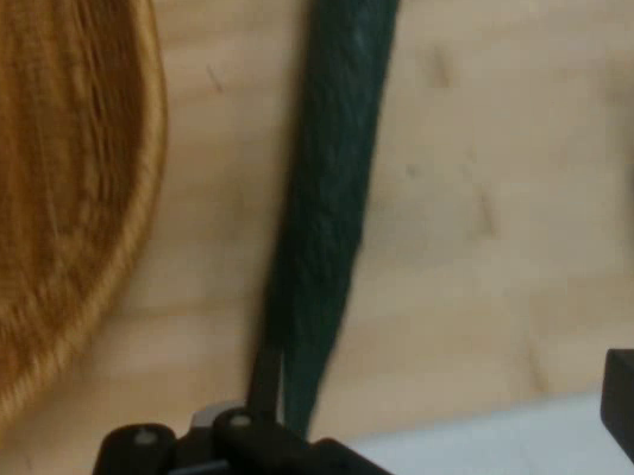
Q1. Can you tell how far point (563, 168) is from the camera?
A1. about 33.0 cm

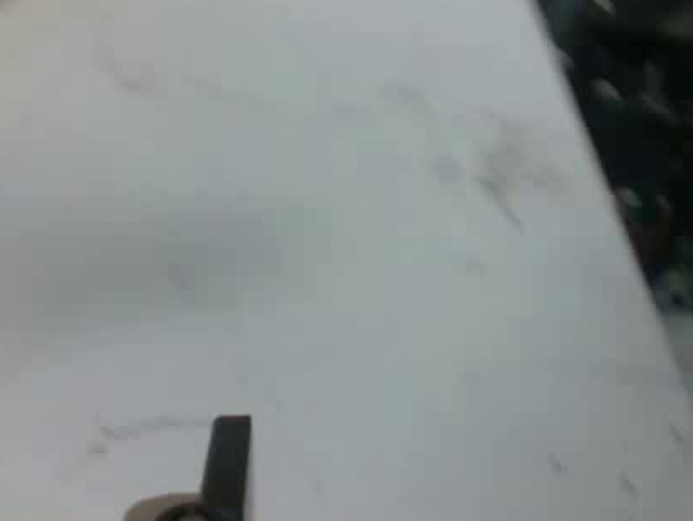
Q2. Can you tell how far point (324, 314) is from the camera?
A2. about 35.8 cm

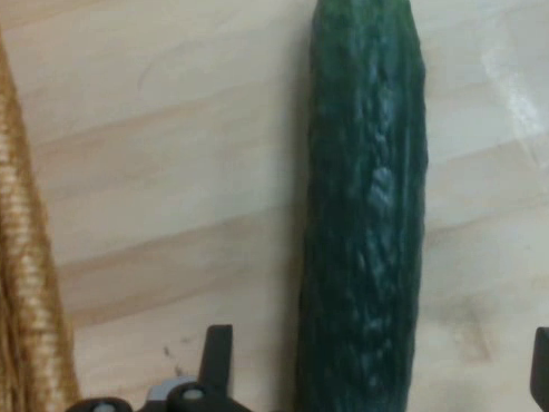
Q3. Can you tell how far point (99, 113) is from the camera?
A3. about 25.7 cm

